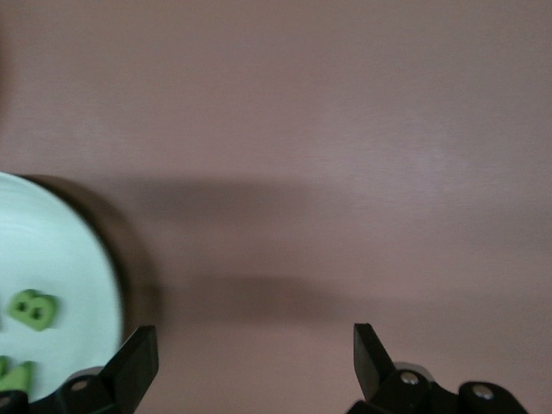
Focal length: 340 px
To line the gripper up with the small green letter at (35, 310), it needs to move 16.3 cm left.
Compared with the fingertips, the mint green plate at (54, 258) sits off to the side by 15.1 cm left.
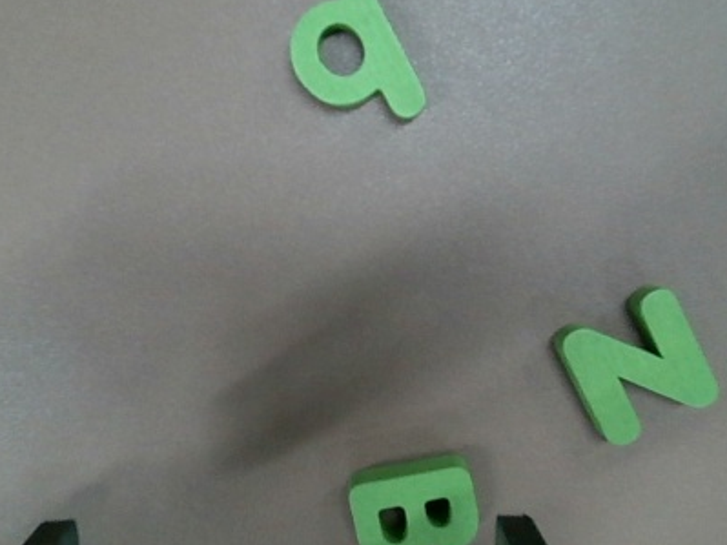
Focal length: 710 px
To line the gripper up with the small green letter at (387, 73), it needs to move 2.3 cm right.
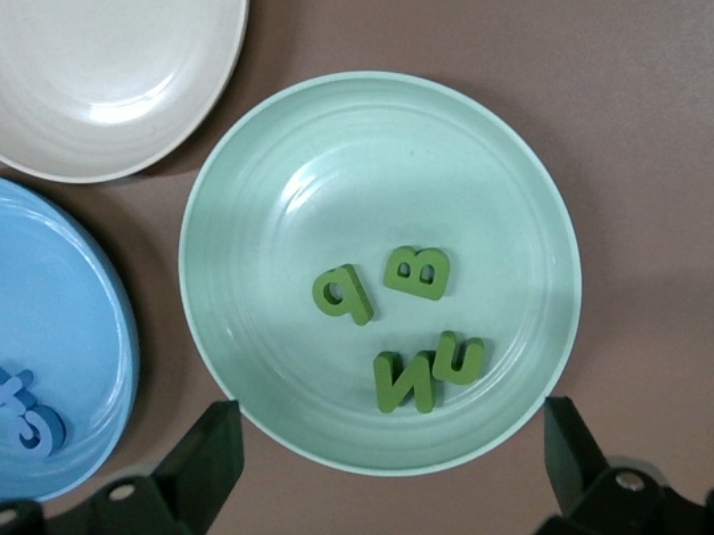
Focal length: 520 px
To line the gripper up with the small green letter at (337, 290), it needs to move 3.5 cm left.
